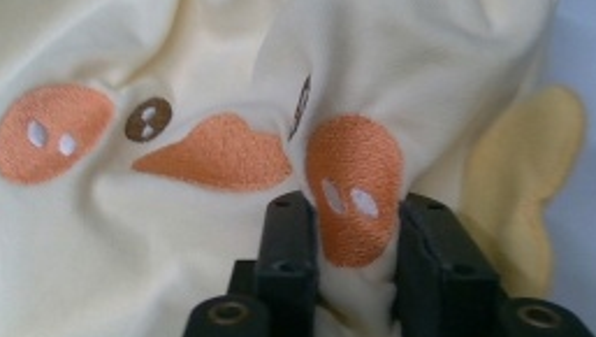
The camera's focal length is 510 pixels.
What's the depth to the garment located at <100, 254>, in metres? About 0.097 metres from the camera.
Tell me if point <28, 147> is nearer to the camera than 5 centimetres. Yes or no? No.
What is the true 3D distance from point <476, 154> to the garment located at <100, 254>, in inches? The distance is about 2.9 inches.
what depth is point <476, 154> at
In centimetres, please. The depth is 9.6 centimetres.
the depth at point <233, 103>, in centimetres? The camera is 11.4 centimetres from point <233, 103>.
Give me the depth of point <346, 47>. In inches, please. Maybe 3.8 inches.
